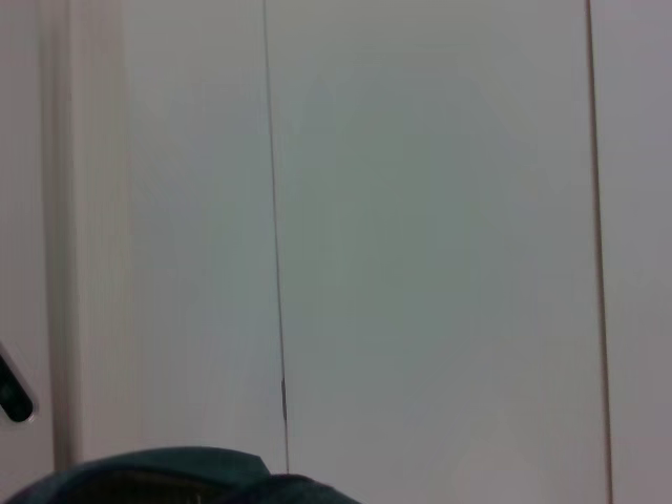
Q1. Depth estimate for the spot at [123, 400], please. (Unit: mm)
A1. around 1108mm

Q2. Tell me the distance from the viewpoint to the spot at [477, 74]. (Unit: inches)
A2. around 18.9in

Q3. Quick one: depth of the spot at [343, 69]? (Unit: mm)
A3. around 594mm

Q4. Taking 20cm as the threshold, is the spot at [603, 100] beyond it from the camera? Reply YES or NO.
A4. YES

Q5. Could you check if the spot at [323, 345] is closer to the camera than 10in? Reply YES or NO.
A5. NO

